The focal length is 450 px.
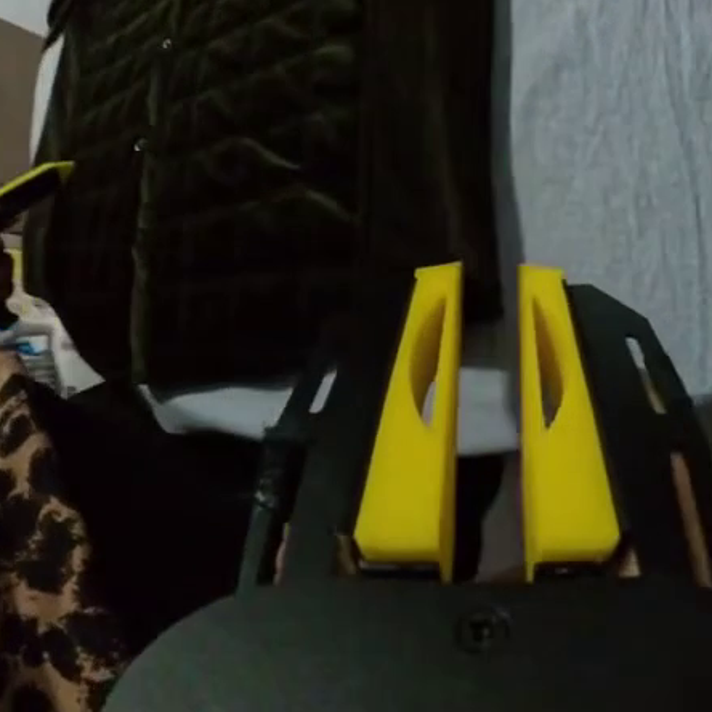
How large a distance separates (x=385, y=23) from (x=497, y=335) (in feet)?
0.608

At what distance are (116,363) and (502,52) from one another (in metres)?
0.359

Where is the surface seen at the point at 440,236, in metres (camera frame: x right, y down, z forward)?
(0.037, -0.054, 0.197)

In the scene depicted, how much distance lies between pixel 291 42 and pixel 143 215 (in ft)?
0.567

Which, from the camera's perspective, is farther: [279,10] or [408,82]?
[279,10]

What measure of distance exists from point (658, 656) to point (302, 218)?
241 millimetres

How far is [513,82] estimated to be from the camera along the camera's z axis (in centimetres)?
18.0

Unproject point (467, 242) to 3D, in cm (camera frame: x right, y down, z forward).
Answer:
(4.8, -5.0, 18.8)

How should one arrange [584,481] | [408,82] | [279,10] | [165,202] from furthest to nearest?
[165,202] > [279,10] > [408,82] > [584,481]

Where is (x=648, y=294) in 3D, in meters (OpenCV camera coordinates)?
(0.121, -0.024, 0.158)

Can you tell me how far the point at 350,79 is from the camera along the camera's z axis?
0.223 metres

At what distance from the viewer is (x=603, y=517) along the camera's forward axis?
0.194ft

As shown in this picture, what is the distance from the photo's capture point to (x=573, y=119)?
0.167 m

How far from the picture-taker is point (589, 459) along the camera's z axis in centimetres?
6.7

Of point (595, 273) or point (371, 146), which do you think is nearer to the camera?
point (595, 273)

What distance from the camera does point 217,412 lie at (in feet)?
0.989

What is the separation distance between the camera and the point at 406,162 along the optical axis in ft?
0.673

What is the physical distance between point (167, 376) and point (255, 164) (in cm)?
15.7

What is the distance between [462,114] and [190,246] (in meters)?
0.200

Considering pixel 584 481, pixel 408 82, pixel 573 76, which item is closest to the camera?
pixel 584 481

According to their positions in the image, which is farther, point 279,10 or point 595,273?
point 279,10

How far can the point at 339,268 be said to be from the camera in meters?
0.231

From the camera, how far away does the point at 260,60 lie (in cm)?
26.2
